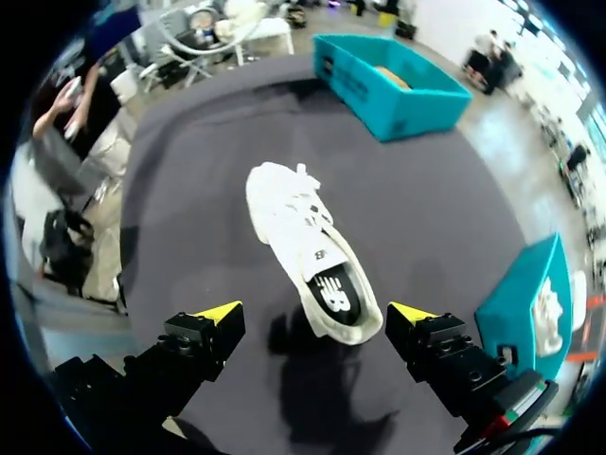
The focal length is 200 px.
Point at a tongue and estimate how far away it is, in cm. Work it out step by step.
Pixel: (323, 255)
Endpoints: (301, 263), (336, 244)
Size in pixels = sqrt((336 - 301)^2 + (263 - 244)^2) = 40 px
Real size ≈ 4.3 cm
Depth = focal length * real size / size in pixels = 200 * 4.3 / 40 = 21.5 cm
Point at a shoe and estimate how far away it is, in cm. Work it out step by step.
Pixel: (291, 220)
Endpoints: (283, 267), (343, 238)
Size in pixels = sqrt((343 - 283)^2 + (267 - 238)^2) = 67 px
Real size ≈ 7.2 cm
Depth = focal length * real size / size in pixels = 200 * 7.2 / 67 = 21.5 cm
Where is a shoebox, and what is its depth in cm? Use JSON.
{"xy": [402, 97], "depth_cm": 26.9}
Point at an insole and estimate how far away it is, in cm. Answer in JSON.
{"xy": [331, 286], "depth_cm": 25.6}
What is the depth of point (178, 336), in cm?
6.3
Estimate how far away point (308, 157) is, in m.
0.37
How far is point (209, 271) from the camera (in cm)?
29.1
